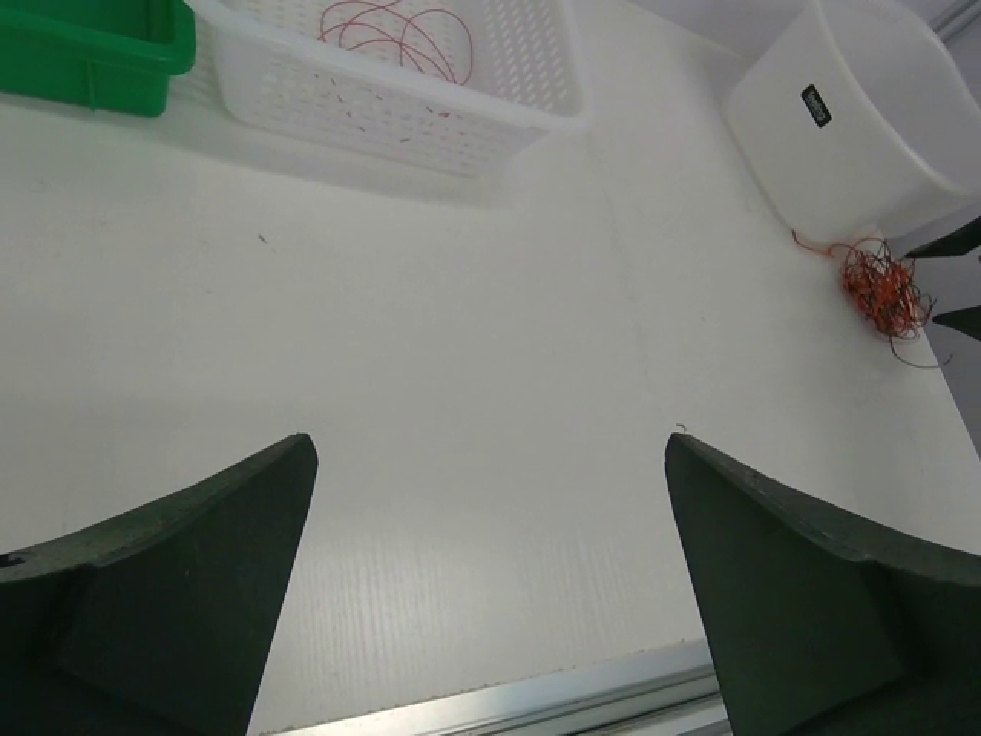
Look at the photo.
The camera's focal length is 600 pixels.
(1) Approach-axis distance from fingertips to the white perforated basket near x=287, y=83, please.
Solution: 27 cm.
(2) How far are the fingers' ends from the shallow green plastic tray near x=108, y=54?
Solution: Close to 32 cm.
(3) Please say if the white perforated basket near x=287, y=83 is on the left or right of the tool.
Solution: Left for the white perforated basket near x=287, y=83.
